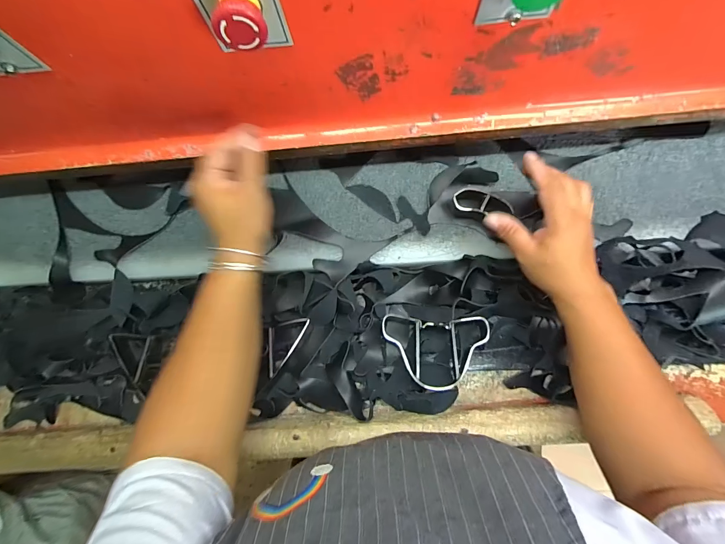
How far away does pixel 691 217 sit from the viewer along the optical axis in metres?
0.446

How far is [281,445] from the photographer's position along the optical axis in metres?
0.409

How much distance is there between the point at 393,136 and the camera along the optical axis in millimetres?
413

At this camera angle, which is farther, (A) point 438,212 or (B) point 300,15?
(A) point 438,212

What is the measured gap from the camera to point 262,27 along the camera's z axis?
250 mm

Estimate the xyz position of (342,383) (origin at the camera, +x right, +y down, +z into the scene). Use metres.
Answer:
(-0.025, 0.141, 0.434)

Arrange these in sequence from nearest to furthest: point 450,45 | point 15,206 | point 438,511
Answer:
point 438,511 → point 450,45 → point 15,206

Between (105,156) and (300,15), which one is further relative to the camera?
(105,156)

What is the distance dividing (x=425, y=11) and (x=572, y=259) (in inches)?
10.09

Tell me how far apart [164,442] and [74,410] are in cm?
25.9

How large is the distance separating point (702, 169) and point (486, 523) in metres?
0.529

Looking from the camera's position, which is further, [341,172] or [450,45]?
[341,172]

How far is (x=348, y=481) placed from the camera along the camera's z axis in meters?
0.242

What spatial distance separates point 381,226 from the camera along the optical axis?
0.467 meters

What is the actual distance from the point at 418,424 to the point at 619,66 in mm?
437

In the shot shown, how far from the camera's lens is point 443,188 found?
1.531 feet

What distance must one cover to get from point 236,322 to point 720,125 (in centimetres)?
65.3

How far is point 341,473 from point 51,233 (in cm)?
51.5

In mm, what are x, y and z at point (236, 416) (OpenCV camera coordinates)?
(-122, 140, 334)

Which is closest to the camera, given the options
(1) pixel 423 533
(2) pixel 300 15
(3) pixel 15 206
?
(1) pixel 423 533

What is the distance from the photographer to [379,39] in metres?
0.298

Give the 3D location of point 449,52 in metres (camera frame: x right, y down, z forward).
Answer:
(0.080, -0.201, 0.317)

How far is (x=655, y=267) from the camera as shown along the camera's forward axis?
1.348 ft
